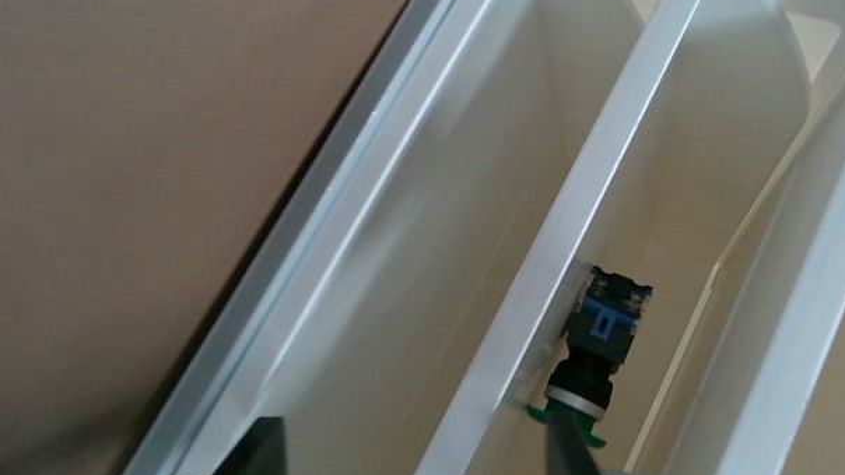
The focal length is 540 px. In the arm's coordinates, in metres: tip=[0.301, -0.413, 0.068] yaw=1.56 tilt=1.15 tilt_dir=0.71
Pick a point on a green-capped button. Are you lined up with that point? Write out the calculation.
Green-capped button: pixel (595, 358)
Spot straight below the gripper: (417, 434)
Offset right in the image ≈ 0.094 m
Offset up in the image ≈ -0.068 m (as if seen from straight overhead; perspective puts the point's pixel above the landing spot)
Image right, in the arm's axes = (cos(yaw), sin(yaw)) = (cos(1.56), sin(1.56)) = (0.011, 1.000)
Image up, in the arm's axes = (-sin(yaw), cos(yaw)) = (-1.000, 0.011)
Move = offset right · image right + offset up · image up = 0.094 · (0.011, 1.000) + (-0.068) · (-1.000, 0.011) = (0.069, 0.093) m
Goal = tip + move = (0.301, -0.413) + (0.069, 0.093) = (0.370, -0.320) m
Length of the move = √(0.069² + 0.093²) = 0.116 m
Lined up (within 0.02 m)? 0.116 ≥ 0.02, so no
